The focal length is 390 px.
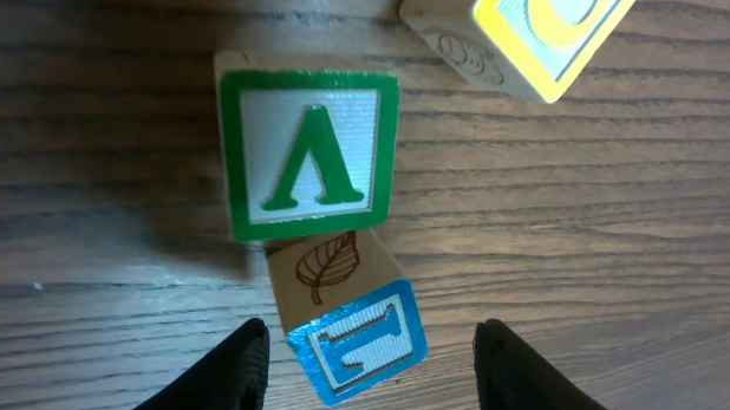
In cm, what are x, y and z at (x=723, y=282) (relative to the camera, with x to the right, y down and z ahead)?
(20.3, 4.4, 21.3)

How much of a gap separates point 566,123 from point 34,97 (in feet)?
0.45

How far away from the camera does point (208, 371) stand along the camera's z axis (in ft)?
0.22

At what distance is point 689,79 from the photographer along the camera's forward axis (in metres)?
0.13

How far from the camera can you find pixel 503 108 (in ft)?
0.37

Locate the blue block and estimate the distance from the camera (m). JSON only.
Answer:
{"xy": [356, 345], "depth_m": 0.090}

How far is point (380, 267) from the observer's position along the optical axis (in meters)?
0.09

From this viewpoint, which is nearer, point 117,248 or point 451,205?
point 117,248

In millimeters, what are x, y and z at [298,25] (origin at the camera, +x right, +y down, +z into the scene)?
(-15, -39, 84)

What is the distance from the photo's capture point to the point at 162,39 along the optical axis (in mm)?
77

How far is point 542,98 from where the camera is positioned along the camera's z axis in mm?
78

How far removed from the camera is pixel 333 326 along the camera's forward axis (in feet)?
0.28

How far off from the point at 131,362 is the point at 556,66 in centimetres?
12.8

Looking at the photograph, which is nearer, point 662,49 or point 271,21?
point 271,21

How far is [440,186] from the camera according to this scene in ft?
0.38

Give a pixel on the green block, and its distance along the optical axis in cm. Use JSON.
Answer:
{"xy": [306, 151], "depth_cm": 6.5}

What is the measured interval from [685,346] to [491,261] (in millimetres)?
191
